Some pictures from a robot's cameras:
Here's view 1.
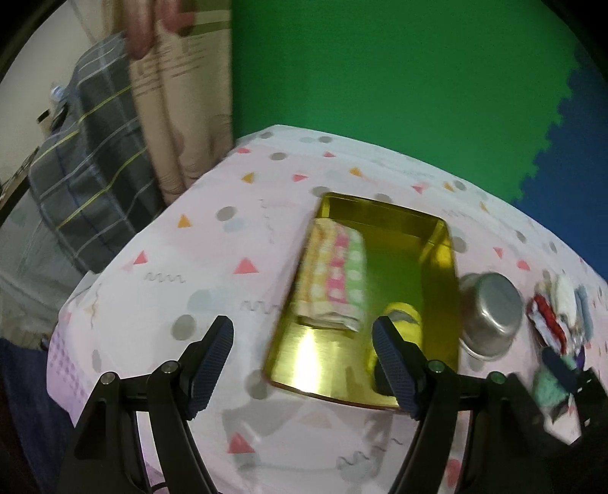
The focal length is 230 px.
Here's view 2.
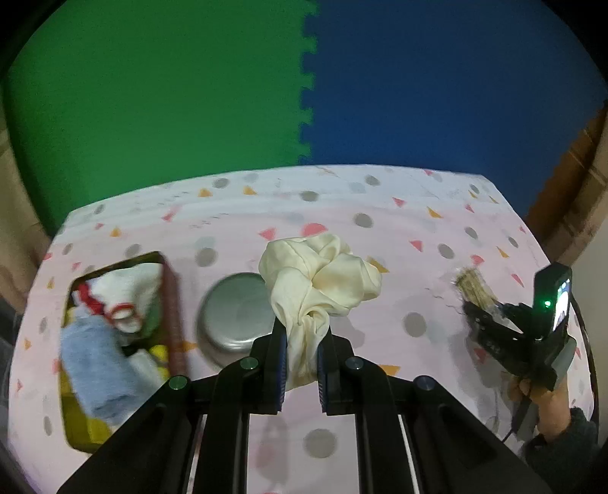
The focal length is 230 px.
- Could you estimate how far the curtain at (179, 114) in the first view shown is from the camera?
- The scene depth at the curtain at (179, 114) in the first view shown is 13.5 inches.
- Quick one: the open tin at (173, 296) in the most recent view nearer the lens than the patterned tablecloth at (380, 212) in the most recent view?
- Yes
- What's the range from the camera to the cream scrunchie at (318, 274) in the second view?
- The camera is separated from the cream scrunchie at (318, 274) in the second view by 5.1 inches.
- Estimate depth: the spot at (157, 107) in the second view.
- From the lens, the spot at (157, 107) in the second view is about 12.0 inches away.
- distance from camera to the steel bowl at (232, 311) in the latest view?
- The steel bowl at (232, 311) in the latest view is at a depth of 8.6 inches.
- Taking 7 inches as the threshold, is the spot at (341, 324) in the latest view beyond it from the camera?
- Yes
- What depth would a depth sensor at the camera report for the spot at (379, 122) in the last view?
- The distance between the lens and the spot at (379, 122) in the last view is 15.8 inches.
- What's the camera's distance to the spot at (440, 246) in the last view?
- By my estimate, the spot at (440, 246) in the last view is 13.3 inches from the camera.
